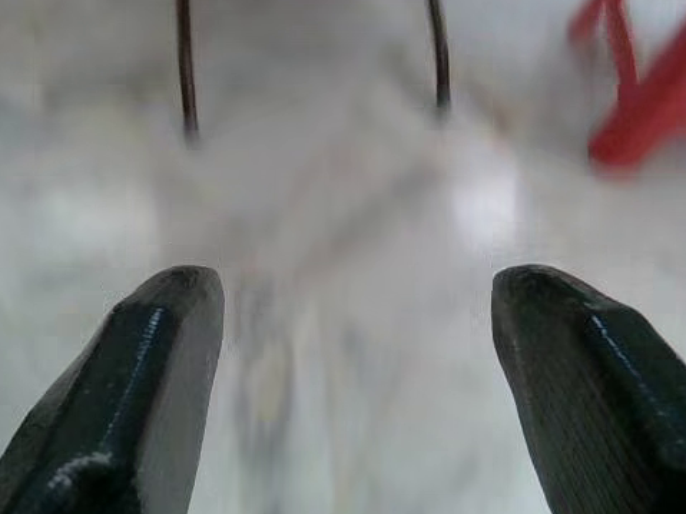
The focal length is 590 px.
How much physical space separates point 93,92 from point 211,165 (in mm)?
250

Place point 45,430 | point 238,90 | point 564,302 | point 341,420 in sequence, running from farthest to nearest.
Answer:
point 238,90, point 341,420, point 564,302, point 45,430

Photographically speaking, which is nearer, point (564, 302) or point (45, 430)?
point (45, 430)

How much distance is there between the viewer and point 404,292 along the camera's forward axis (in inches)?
32.45

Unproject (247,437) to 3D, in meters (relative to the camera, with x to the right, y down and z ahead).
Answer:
(-0.121, 0.227, 0.726)

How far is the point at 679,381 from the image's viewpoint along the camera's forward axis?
0.212 feet

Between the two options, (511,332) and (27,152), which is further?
(27,152)

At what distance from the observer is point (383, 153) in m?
0.909

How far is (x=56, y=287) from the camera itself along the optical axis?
808 millimetres

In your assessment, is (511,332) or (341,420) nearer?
(511,332)

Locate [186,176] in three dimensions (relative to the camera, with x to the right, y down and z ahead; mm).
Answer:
(-240, -123, 875)

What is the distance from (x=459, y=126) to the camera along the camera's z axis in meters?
0.938

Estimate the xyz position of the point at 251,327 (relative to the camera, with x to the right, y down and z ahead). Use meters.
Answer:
(-0.126, 0.096, 0.790)

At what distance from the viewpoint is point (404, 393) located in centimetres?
76.3

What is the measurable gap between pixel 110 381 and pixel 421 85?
966mm

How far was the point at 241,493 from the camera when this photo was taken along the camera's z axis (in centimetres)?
69.9

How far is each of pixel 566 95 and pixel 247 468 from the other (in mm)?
774

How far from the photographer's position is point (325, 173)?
0.888m

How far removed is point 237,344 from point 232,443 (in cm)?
12.8

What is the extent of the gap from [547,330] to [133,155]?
0.895 meters

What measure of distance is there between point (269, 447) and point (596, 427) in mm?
700

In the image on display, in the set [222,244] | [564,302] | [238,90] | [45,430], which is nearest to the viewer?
[45,430]

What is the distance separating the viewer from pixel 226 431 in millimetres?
728
